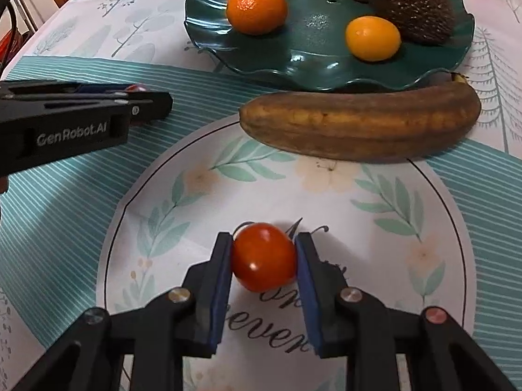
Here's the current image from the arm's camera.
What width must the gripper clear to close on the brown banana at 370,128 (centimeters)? 3.3
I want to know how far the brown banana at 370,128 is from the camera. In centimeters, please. 12.1
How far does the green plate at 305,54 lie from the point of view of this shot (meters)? 0.183
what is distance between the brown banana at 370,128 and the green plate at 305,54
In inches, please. 3.5
